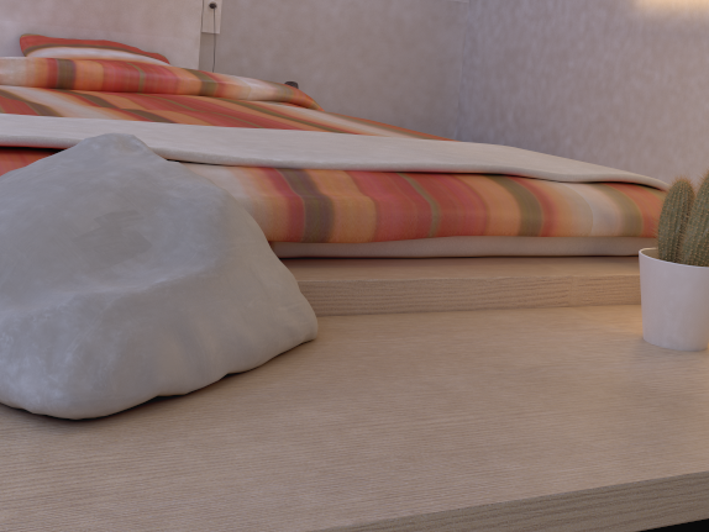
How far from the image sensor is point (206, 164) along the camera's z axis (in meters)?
1.71

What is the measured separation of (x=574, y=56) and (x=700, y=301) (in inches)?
117

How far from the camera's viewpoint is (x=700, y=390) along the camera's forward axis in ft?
4.56

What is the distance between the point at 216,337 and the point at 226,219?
0.19 m

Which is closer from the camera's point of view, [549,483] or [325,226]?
[549,483]

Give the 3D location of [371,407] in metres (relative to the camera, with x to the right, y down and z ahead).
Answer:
(0.02, 0.16, 1.22)

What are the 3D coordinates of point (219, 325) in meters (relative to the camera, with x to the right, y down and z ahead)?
(-0.15, 0.07, 1.26)

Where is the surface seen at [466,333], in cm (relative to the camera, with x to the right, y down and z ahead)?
(16, 10, 157)

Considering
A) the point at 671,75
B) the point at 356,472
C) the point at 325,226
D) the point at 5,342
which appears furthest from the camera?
the point at 671,75

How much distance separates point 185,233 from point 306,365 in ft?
0.71

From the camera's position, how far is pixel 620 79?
13.5 ft

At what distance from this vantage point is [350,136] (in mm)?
2250

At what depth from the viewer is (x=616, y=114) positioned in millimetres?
4136

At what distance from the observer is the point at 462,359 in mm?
1437

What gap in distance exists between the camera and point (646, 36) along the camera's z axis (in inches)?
157

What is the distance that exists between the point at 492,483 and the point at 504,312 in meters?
0.71

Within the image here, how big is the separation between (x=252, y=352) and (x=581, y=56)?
11.0ft

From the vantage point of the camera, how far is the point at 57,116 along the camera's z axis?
7.28 ft

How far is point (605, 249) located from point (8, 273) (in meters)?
1.14

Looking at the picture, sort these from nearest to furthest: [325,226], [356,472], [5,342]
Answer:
[356,472]
[5,342]
[325,226]

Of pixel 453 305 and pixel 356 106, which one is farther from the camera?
pixel 356 106

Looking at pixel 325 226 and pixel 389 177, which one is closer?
pixel 325 226

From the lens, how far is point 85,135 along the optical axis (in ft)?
5.70
